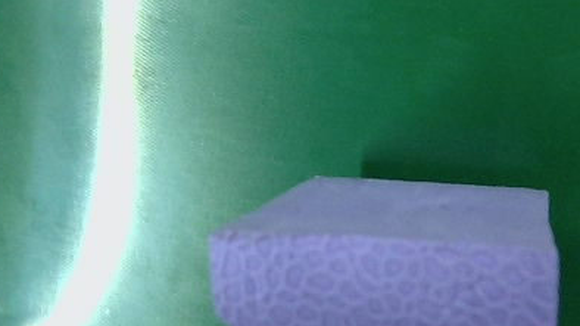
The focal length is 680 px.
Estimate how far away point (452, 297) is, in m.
0.122
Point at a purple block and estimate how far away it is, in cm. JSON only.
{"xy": [389, 307], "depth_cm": 12.4}
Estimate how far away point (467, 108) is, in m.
0.178
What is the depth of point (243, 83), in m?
0.192
